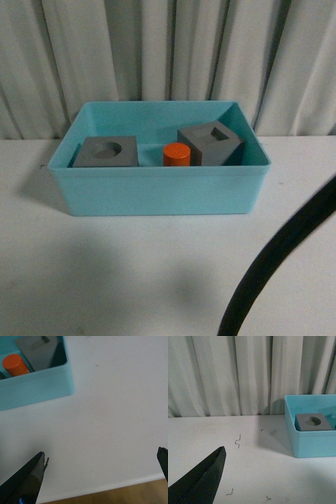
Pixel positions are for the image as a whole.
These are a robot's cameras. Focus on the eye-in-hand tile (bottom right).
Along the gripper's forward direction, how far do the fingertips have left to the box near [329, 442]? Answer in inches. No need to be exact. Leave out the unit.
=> 9
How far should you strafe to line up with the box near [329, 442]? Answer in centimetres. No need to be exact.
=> 15 to the right
